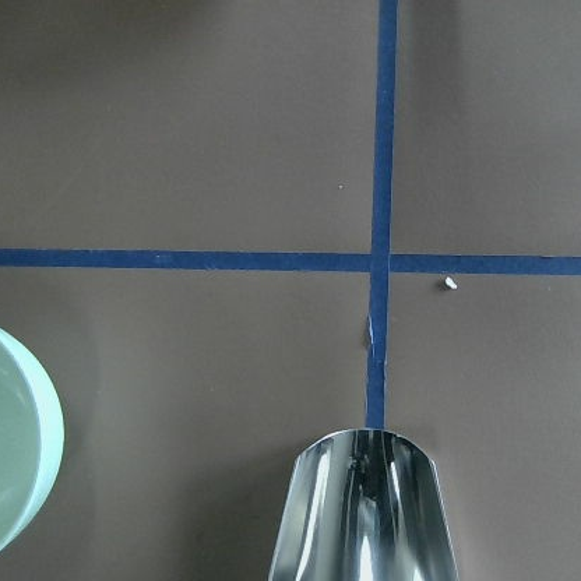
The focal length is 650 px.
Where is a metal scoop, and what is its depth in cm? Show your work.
Position in the image: (363, 580)
Edges: (275, 549), (450, 549)
Span in pixels = 450 - 275 = 175 px
Actual span: about 8.7 cm
Distance from the camera = focal length * actual span / span in pixels = 650 * 8.7 / 175 = 32.3 cm
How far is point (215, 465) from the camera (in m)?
0.349
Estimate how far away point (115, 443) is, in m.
0.354
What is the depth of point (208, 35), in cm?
36.2
